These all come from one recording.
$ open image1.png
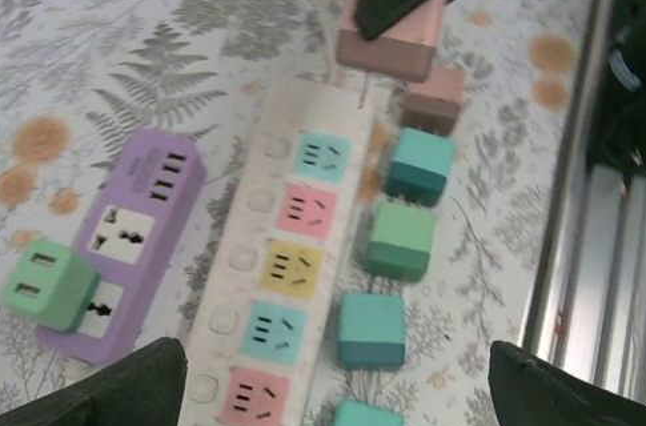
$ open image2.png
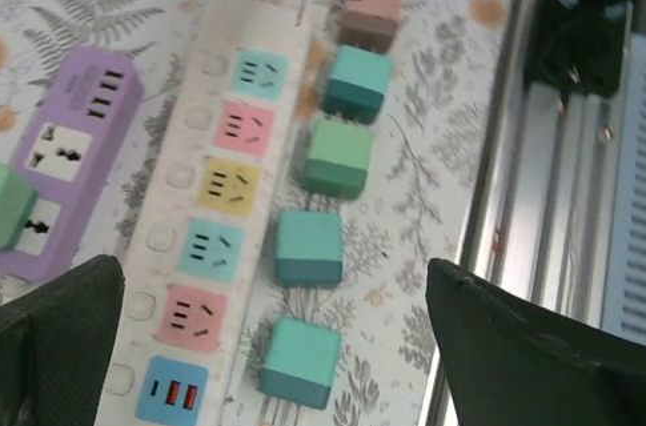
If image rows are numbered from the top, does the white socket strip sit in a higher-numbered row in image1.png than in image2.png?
Yes.
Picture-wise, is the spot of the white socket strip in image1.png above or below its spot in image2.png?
Below.
